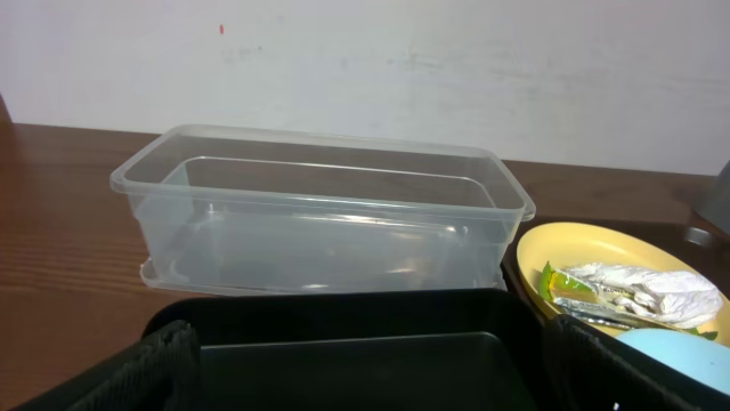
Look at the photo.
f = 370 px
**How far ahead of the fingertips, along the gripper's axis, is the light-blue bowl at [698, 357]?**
106 mm.

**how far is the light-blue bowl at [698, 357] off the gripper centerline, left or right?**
222 mm to the right.

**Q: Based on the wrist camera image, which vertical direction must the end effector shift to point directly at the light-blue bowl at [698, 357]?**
Down.

